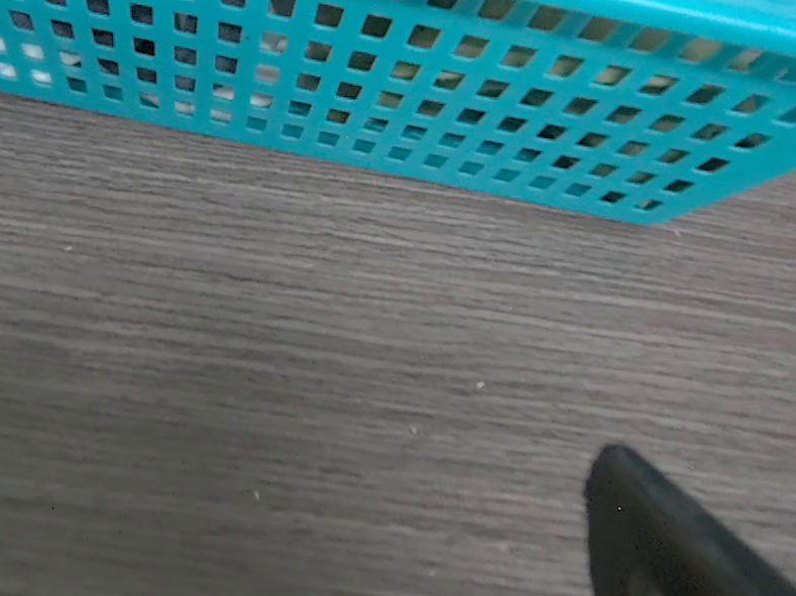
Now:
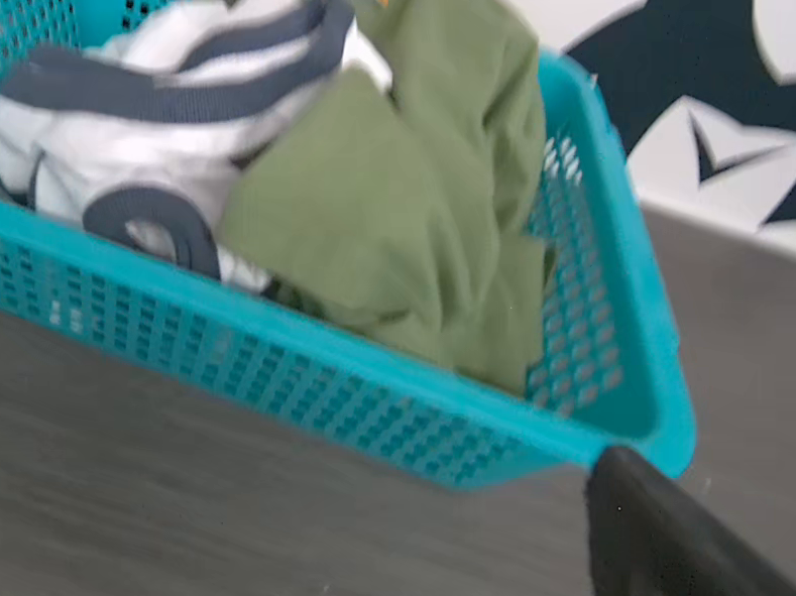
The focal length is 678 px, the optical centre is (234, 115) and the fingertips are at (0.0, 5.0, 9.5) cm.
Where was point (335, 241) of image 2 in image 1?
out of view
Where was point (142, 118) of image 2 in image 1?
out of view
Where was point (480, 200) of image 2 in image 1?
out of view
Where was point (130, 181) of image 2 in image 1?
out of view
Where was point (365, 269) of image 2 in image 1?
out of view
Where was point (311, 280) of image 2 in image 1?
out of view
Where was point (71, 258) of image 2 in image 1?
out of view
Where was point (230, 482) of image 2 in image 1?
[314, 262]
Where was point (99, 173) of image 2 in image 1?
out of view
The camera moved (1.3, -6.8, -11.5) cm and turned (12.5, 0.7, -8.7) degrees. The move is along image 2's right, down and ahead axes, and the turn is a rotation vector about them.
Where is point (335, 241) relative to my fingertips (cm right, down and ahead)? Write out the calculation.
Same point in image 1: out of view, so can't triangulate
Depth ≈ 26.4 cm
Right of the camera ≈ 3.9 cm
Down from the camera ≈ 4.6 cm
Offset = (right, down, depth) - fingertips = (3.9, 4.6, 26.4) - (0.0, 5.0, 9.5) = (3.9, -0.4, 16.9) cm
Is that point where the fingertips would close? no
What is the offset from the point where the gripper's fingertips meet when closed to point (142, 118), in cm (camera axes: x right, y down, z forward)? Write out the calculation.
Same point in image 1: out of view, so can't triangulate
Depth ≈ 27.0 cm
Right of the camera = (x - centre x) * depth / focal length = (142 - 234) * 27.0 / 678 = -3.7 cm
Down from the camera = (y - centre y) * depth / focal length = (118 - 115) * 27.0 / 678 = 0.1 cm
Offset = (right, down, depth) - fingertips = (-3.7, 0.1, 27.0) - (0.0, 5.0, 9.5) = (-3.7, -4.9, 17.5) cm
Is that point where the fingertips would close? no
